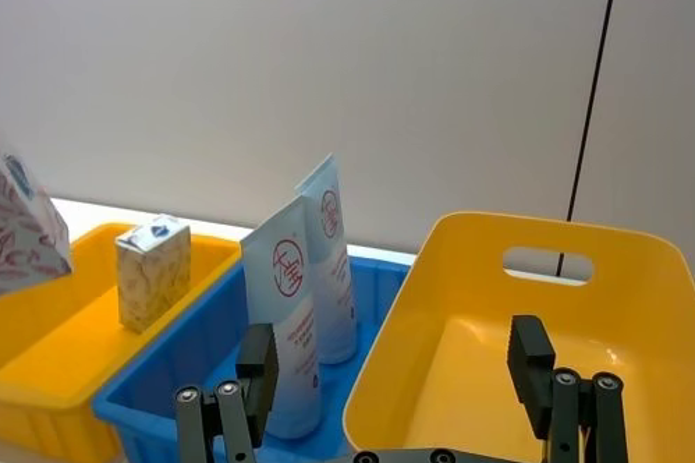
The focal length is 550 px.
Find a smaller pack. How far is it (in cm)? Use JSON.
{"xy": [152, 271], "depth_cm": 46.5}
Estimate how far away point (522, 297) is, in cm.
44.1
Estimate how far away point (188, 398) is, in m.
0.153
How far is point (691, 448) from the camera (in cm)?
29.3
